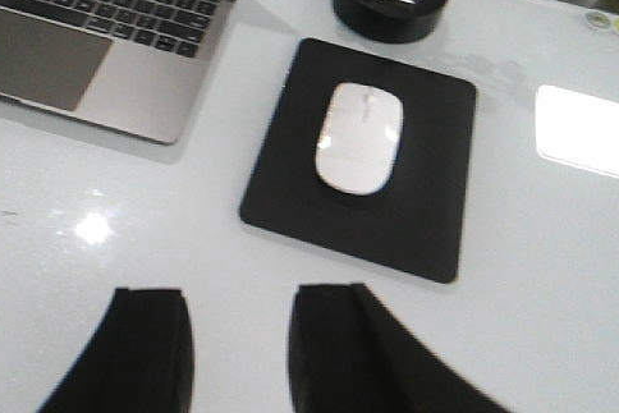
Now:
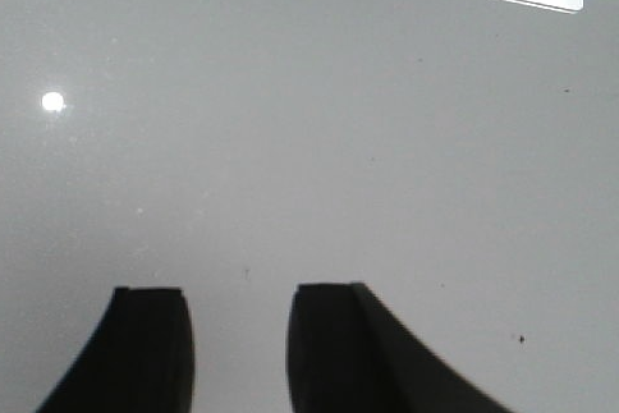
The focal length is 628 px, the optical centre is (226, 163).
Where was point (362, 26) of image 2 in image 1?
hidden
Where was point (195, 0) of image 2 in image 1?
[264, 340]
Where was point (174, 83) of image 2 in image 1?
out of view
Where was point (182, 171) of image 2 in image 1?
out of view
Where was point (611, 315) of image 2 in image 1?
out of view
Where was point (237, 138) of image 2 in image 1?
out of view
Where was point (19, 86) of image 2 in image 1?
out of view
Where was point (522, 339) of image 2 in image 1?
out of view
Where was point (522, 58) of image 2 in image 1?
out of view
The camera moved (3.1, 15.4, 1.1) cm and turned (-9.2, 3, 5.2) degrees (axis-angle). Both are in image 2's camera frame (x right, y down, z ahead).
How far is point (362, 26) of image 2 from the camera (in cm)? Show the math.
Same point in image 1: hidden, so can't triangulate
Depth ~ 42.2 cm
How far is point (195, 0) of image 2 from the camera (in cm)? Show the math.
Same point in image 1: (264, 340)
Lens distortion: small
With the camera's turn undone = (264, 340) rotated by (9.2, -3, -5.2) degrees = (241, 232)
Shift in y = 232 - 0 = 232 px
Pixels from centre = 232 - 163 = 69 px
Depth = (focal length * move down - pixels from centre * move ahead) / shift = (628 * 15.4 - 69 * 1.1) / 232 = (9671.2 - 75.9) / 232 = 9595.3 / 232 = 41.4 cm
